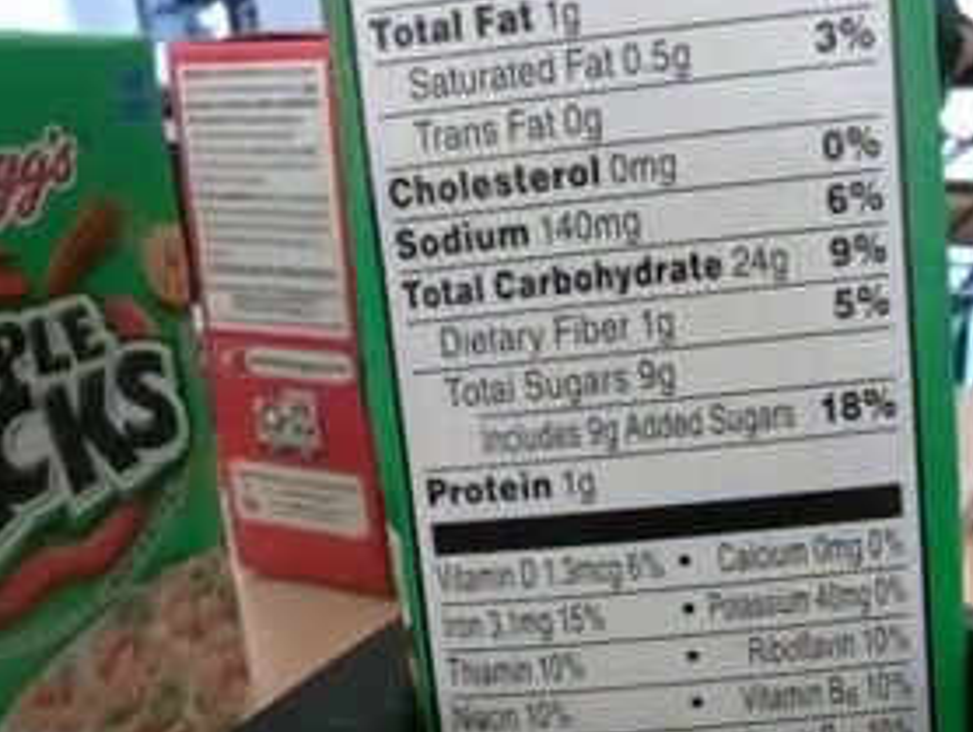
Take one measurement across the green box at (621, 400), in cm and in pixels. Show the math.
Real size ≈ 4.3 cm
Edge pixels: (374, 415), (951, 382)
Size in pixels = √((951 − 374)² + (415 − 382)²) = 578 px
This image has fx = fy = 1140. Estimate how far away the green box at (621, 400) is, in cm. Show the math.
Distance = focal length × real size / size in pixels = 1140 × 4.3 / 578 = 8.5 cm
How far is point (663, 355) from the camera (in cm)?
8.5
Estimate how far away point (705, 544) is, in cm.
8.7
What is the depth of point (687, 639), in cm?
8.8
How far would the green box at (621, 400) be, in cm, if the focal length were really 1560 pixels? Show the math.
Distance = focal length × real size / size in pixels = 1560 × 4.3 / 578 = 11.6 cm
